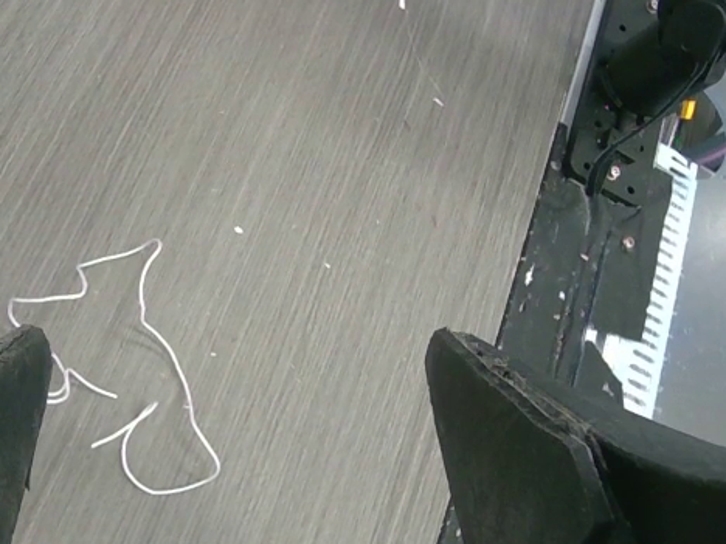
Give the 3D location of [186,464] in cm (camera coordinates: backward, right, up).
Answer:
(-37.3, -10.0, -11.0)

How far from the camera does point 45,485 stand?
340 mm

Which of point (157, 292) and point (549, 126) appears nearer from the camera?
point (157, 292)

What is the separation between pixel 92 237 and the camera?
0.381m

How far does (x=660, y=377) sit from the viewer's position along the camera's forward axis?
0.517 meters

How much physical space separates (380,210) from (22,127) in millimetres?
237

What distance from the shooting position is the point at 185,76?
43.0 centimetres

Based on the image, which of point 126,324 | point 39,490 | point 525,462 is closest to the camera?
point 525,462

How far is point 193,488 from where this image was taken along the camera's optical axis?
0.372 metres

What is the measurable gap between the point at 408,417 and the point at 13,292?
0.827ft

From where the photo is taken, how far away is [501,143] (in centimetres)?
51.9

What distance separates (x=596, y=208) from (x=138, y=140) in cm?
34.2

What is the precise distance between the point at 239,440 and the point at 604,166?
0.341 m

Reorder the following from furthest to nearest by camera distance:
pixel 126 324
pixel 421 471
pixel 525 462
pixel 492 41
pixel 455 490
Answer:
pixel 492 41 > pixel 421 471 > pixel 126 324 > pixel 455 490 > pixel 525 462

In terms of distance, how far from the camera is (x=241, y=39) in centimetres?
45.3

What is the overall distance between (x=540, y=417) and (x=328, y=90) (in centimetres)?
40.4

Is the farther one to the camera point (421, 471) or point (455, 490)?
point (421, 471)

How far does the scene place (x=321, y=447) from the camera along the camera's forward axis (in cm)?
40.8

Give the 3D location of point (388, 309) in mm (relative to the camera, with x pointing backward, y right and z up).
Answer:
(-448, 15, -24)

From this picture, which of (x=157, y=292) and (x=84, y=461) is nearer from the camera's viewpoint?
(x=84, y=461)

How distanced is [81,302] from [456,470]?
0.980ft

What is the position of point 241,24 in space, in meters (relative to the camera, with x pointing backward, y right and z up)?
(-0.457, -0.085, 0.173)

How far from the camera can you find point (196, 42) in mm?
439
